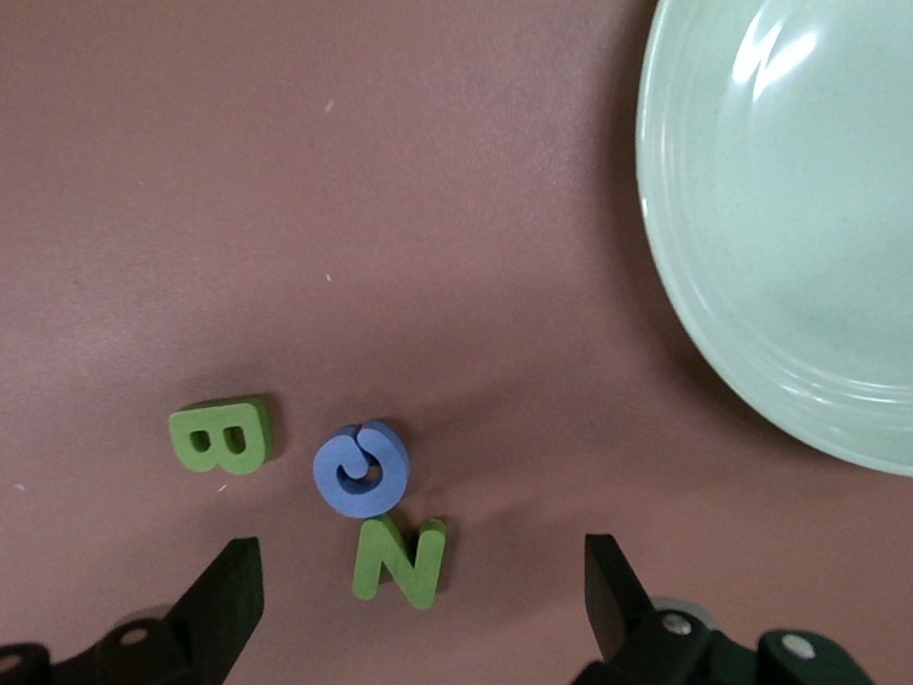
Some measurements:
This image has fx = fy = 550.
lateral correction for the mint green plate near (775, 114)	right
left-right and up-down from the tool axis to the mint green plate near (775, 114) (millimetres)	right by 104, up by 127
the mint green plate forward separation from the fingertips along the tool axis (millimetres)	12
